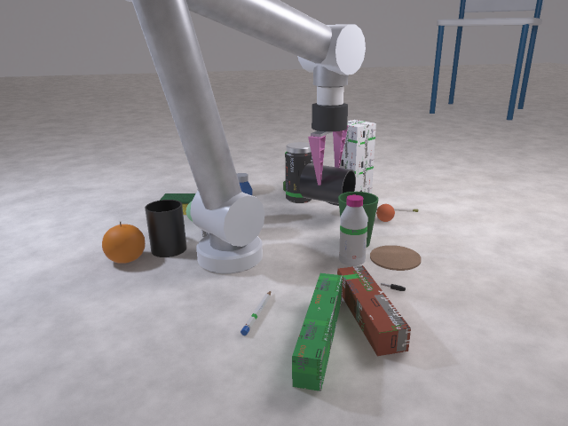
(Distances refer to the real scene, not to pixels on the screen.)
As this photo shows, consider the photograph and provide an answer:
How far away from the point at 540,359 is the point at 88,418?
575mm

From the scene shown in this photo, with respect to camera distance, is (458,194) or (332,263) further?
(458,194)

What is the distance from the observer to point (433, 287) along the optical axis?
30.10 inches

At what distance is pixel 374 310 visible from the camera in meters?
0.64

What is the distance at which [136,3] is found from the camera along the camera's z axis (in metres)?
0.62

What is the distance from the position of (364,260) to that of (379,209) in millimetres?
206

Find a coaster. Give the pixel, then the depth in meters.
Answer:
(395,257), 0.857 meters

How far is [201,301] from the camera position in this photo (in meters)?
0.74

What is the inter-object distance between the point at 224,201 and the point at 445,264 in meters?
0.43

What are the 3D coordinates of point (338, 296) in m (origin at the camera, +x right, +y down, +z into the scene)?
(0.083, 0.127, 0.672)

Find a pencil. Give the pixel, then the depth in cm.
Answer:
(256, 314), 68.4 cm

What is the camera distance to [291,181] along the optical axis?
1.13 metres

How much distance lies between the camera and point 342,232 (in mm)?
829

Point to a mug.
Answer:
(327, 183)

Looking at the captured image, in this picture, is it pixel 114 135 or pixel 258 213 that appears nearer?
pixel 258 213

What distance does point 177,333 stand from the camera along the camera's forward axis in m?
0.66

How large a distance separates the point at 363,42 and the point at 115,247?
628mm

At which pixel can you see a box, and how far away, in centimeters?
(374, 311), 63.3 centimeters

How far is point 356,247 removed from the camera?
0.82m

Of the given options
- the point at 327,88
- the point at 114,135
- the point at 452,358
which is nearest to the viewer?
the point at 452,358

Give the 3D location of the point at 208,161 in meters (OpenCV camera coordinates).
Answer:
(-0.126, -0.086, 0.741)
